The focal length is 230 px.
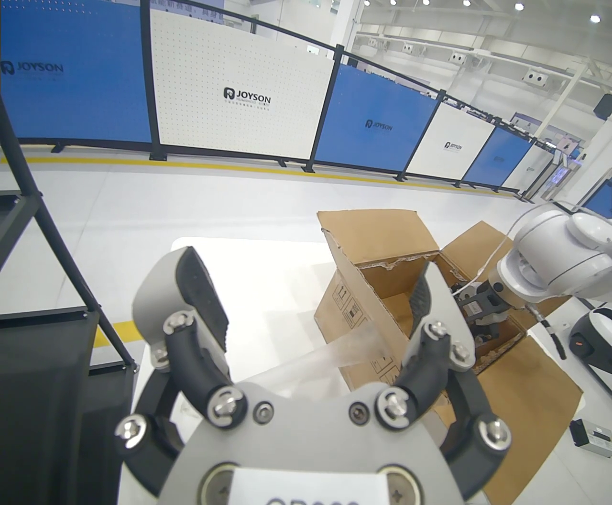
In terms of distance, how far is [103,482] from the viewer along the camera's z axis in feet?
1.85

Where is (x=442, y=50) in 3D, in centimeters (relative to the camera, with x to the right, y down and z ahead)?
(263.3, -406.9, 427.9)

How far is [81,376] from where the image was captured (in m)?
0.47

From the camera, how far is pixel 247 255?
0.58m

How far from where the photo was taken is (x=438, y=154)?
312.1cm

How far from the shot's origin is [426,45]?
13.792 ft

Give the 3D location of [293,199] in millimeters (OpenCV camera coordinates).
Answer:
(-159, -495, 2097)

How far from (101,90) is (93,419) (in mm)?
2101

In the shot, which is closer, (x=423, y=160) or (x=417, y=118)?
(x=417, y=118)

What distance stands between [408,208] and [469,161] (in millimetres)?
1793

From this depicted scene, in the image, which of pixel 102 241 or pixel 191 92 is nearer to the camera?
pixel 102 241

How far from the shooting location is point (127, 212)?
1.43 metres

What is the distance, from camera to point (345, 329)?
0.40 m

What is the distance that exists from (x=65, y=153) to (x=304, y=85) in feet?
6.86

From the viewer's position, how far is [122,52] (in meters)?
1.44

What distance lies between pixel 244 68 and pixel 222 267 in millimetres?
2015

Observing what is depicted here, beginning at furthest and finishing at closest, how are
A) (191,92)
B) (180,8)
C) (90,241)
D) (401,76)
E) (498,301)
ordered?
(401,76), (191,92), (180,8), (90,241), (498,301)

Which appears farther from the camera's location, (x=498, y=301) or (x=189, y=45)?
(x=189, y=45)

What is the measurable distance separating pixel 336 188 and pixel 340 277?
2236mm

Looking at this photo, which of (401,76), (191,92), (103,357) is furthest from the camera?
(401,76)

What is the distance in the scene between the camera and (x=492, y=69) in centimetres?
444.6

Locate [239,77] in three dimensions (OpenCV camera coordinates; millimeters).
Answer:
(-594, -1450, 1822)

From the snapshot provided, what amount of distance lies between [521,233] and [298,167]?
2557 mm
